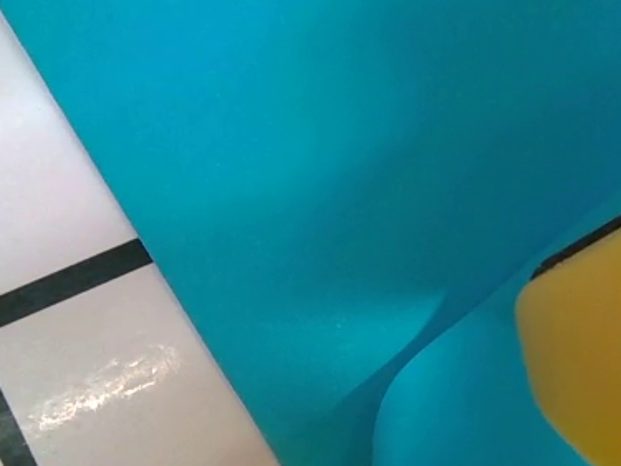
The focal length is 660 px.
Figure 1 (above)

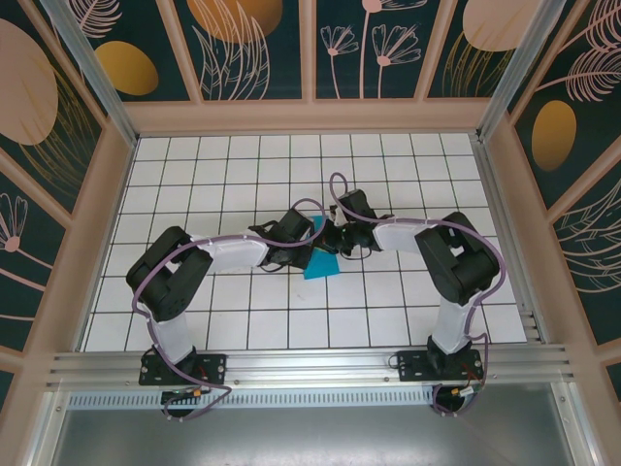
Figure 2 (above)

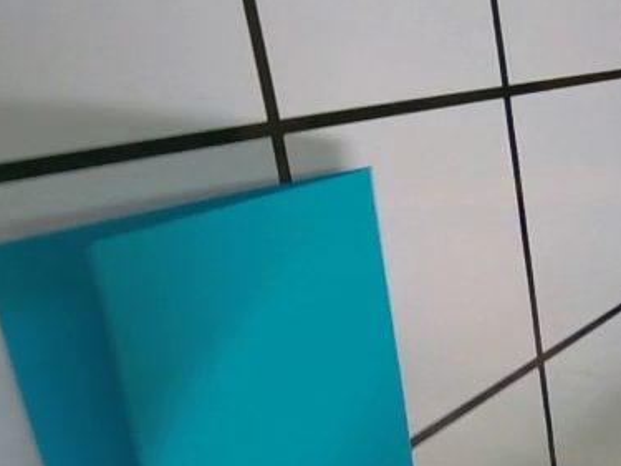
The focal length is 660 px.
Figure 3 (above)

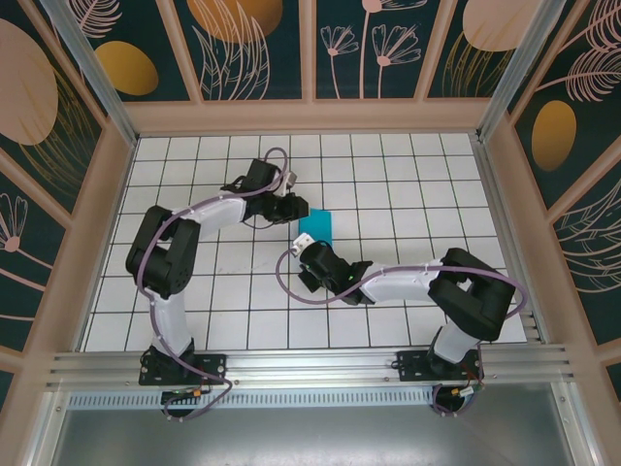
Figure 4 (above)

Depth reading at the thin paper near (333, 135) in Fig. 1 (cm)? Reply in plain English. Roughly 9.5cm from the viewpoint.
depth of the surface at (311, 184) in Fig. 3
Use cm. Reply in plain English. Roughly 15.1cm.
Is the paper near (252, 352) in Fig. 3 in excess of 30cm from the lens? No
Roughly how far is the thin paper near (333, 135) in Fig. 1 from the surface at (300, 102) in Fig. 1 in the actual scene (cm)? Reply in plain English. Best guess: 0.7cm.
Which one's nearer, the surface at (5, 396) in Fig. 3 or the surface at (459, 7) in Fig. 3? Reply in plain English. The surface at (5, 396) in Fig. 3 sits closer.
